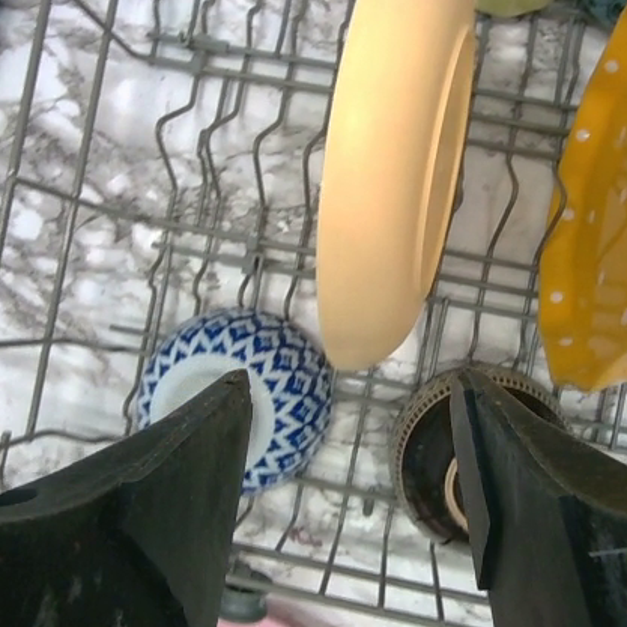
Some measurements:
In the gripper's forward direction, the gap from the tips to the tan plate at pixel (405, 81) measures 90 millimeters.
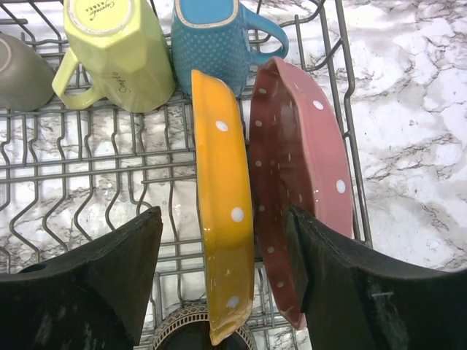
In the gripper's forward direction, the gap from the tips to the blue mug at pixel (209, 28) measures 151 millimeters.
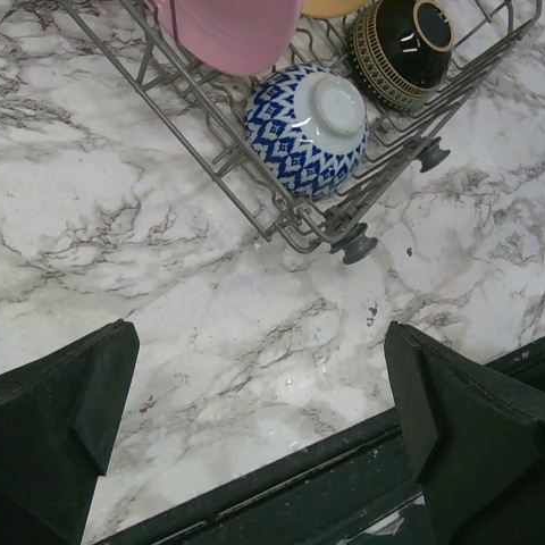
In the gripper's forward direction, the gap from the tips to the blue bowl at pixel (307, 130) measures 230 millimeters.
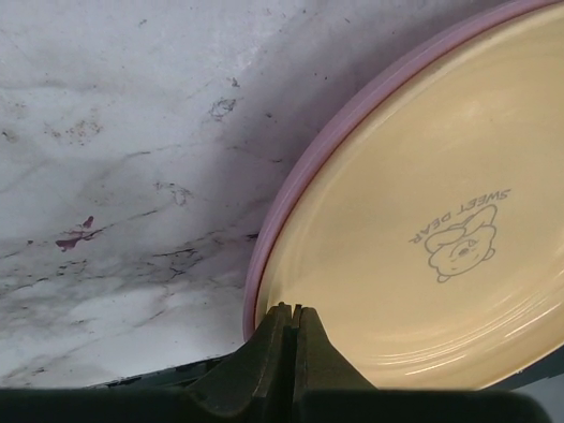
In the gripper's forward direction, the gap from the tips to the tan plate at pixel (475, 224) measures 45 millimeters.
